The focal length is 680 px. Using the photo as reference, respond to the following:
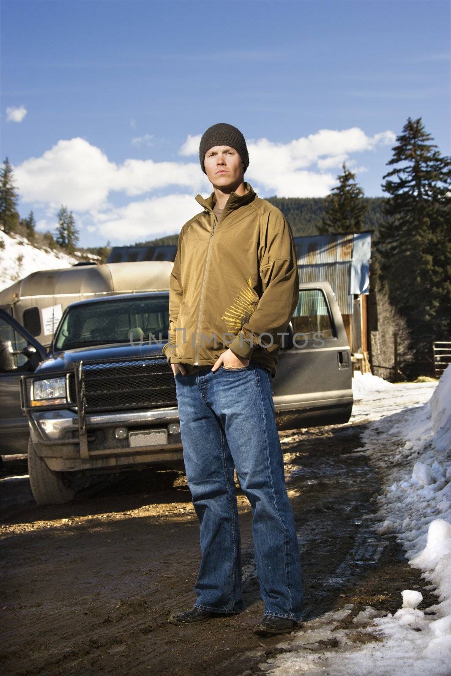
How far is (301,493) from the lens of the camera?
5.87 meters

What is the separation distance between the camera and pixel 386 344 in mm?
44062

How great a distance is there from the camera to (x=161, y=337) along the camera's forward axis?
6609 mm

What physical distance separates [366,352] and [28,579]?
26397mm

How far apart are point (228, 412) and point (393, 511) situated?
237 cm

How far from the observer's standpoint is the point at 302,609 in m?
2.83

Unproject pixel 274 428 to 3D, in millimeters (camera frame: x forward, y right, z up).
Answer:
(2861, 208, -381)

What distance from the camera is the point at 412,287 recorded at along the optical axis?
4562cm

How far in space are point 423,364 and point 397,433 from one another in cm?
3570

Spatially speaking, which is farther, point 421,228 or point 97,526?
point 421,228

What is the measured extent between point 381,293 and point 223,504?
44590 mm

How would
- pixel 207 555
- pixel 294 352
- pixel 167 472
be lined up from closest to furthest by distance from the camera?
pixel 207 555 < pixel 294 352 < pixel 167 472

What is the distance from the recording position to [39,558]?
15.1 ft

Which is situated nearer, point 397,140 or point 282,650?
point 282,650

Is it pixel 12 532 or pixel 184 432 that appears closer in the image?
pixel 184 432

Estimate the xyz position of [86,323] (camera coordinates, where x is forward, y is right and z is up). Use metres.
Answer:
(7.12, -1.45, 0.15)

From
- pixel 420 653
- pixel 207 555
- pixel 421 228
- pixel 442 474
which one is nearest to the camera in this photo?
pixel 420 653

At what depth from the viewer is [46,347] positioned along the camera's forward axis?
311 inches

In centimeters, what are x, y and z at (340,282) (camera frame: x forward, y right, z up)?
(2833, 477, 231)

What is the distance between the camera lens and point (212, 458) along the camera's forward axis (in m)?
2.98

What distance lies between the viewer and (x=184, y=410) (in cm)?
301

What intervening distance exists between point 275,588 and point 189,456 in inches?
26.0

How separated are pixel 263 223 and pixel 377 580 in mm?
1825
